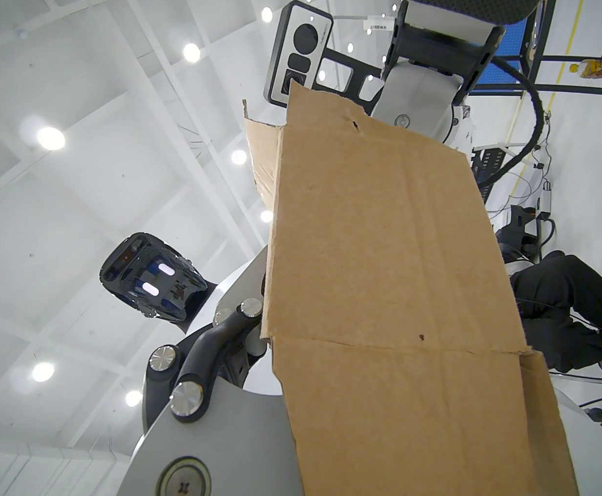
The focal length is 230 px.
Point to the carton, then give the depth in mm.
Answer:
[384,263], 67 mm

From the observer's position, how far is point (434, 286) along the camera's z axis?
0.068m

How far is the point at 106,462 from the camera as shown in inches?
133.31

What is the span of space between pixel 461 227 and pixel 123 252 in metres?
0.565

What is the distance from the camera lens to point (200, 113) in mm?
3242

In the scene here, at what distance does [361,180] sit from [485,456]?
80mm

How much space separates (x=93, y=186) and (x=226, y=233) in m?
1.865

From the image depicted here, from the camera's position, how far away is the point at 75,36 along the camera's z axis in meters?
2.136

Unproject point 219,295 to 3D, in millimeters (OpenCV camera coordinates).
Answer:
(-145, 82, 403)

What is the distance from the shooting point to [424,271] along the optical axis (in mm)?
69

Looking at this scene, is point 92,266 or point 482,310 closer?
point 482,310

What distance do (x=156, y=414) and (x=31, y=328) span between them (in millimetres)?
4146

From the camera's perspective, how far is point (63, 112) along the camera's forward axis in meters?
2.267

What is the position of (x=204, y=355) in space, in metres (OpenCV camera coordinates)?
(-0.029, 0.031, 0.068)

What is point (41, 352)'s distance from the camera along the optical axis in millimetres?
2612

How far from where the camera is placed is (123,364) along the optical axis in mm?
3404

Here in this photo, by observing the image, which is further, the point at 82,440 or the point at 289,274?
the point at 82,440

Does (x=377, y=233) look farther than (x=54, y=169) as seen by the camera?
No
